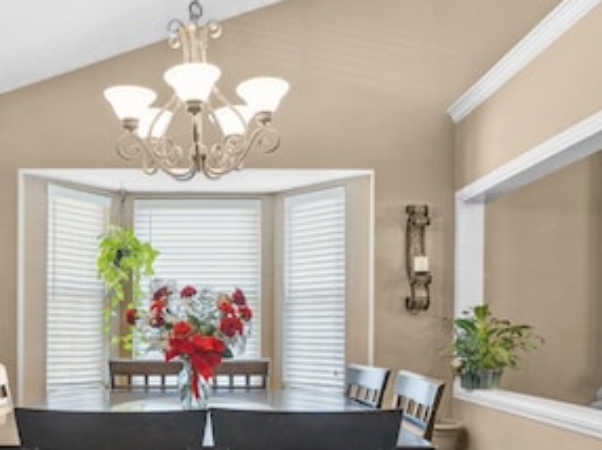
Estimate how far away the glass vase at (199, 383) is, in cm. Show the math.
Opposite edges: (189, 359), (189, 408)
Physical span ≈ 20.1 cm
Span in pixels = 408 - 359 = 49 px
Focal length ≈ 730 px
Depth = focal length × physical span / span in pixels = 730 × 20.1 / 49 = 299.4 cm
